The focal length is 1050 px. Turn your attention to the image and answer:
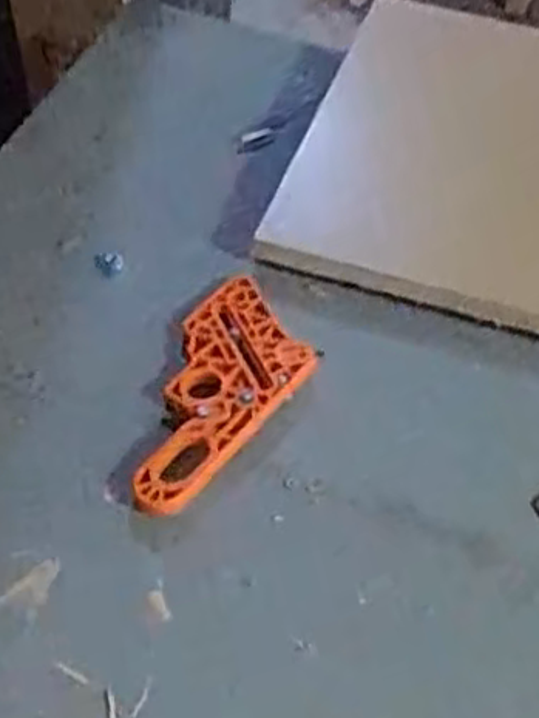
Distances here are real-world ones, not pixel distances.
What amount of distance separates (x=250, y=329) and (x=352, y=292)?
82mm

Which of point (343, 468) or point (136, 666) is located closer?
point (136, 666)

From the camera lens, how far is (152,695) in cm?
56.0

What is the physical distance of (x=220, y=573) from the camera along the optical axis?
1.994 ft

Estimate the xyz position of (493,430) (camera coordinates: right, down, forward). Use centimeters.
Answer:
(13.9, 4.5, 66.3)

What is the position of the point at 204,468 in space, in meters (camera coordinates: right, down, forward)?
(-0.039, 0.067, 0.634)

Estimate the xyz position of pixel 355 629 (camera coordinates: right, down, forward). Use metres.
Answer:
(0.048, 0.151, 0.586)

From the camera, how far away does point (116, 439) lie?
676 mm

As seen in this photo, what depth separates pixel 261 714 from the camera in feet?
1.82

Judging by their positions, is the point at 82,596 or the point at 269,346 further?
the point at 269,346

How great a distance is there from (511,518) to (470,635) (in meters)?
0.08

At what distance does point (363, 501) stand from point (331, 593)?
0.07 m

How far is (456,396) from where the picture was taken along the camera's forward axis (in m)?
0.68

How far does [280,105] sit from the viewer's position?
844 millimetres

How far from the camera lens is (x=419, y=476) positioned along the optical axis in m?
0.65

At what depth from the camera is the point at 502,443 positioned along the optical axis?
65.6 centimetres

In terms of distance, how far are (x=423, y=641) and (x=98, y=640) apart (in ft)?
0.59

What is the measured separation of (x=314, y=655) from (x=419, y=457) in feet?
0.48

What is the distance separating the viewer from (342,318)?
0.72 m

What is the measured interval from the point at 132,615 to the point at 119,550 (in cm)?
4.4
